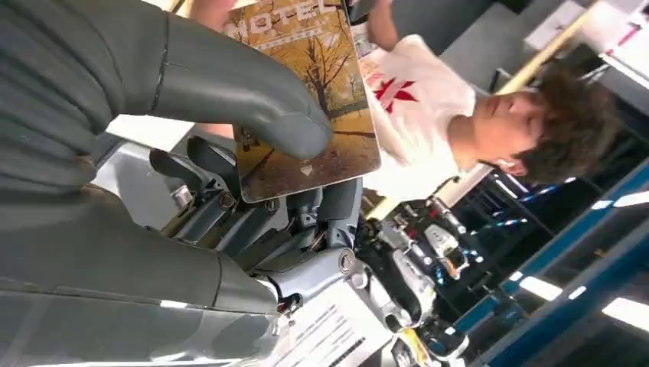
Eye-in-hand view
In this image, the point at (x=412, y=290) is behind the point at (x=139, y=135) by roughly 1.3 m.
From where the picture was taken, the point at (x=451, y=339) is about 1.9 m away.
Measured from the camera, the closer of the point at (x=130, y=129) and the point at (x=424, y=245) is the point at (x=130, y=129).
